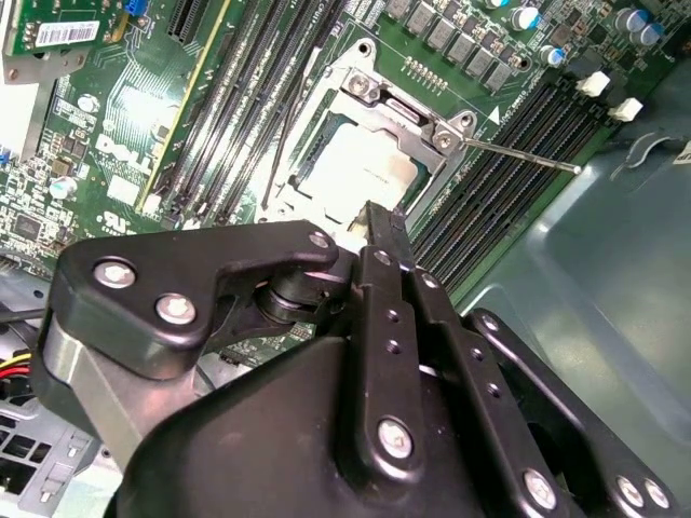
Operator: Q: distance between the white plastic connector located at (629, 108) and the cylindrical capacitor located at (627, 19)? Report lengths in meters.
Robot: roughly 0.034 m
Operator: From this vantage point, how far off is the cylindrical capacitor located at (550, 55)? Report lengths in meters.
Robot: roughly 0.174 m
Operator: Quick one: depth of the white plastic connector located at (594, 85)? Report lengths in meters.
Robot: roughly 0.170 m
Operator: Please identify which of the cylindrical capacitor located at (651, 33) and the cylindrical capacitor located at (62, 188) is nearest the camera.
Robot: the cylindrical capacitor located at (651, 33)
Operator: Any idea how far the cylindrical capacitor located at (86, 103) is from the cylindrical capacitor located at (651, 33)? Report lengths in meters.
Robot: roughly 0.239 m
